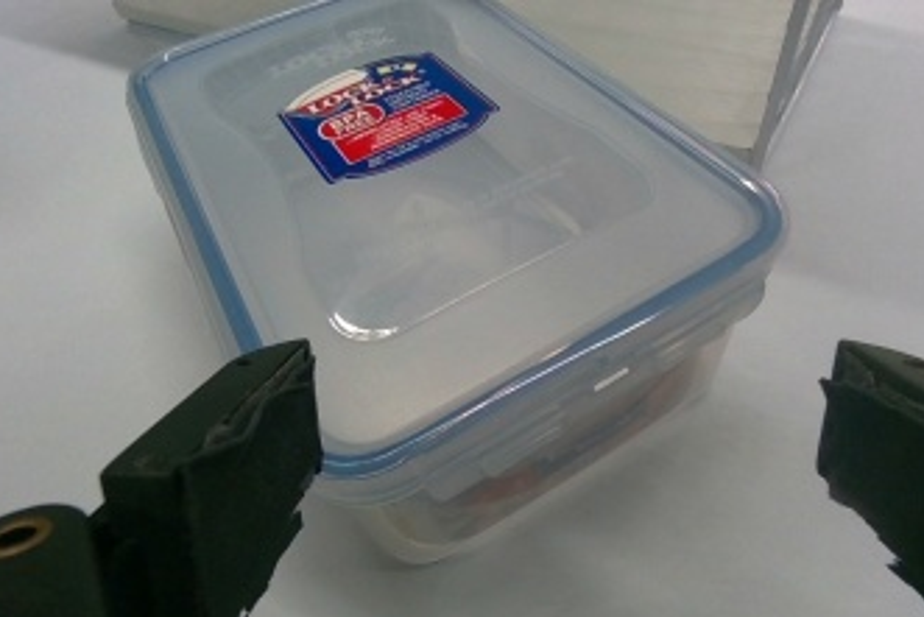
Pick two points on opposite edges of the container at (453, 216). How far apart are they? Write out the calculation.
Physical size: about 12.4 cm
Opposite edges: (236, 350), (637, 101)
Apparent size = sqrt((637 - 236)^2 + (350 - 101)^2) = 472 px
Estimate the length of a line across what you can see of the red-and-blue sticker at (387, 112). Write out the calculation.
Physical size: about 5.3 cm
Opposite edges: (303, 145), (468, 82)
Apparent size = sqrt((468 - 303)^2 + (145 - 82)^2) = 177 px
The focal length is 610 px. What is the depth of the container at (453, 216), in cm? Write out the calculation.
Distance from the camera = focal length * physical size / apparent size = 610 * 12.4 / 472 = 16.0 cm
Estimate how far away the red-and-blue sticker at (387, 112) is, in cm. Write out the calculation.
Distance from the camera = focal length * physical size / apparent size = 610 * 5.3 / 177 = 18.3 cm
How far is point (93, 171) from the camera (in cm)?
28.8
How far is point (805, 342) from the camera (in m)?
0.197
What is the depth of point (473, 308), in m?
0.135
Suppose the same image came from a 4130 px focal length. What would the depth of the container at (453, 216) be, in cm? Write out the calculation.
Distance from the camera = focal length * physical size / apparent size = 4130 * 12.4 / 472 = 108.5 cm
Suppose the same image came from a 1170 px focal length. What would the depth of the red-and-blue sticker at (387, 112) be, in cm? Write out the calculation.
Distance from the camera = focal length * physical size / apparent size = 1170 * 5.3 / 177 = 35.0 cm
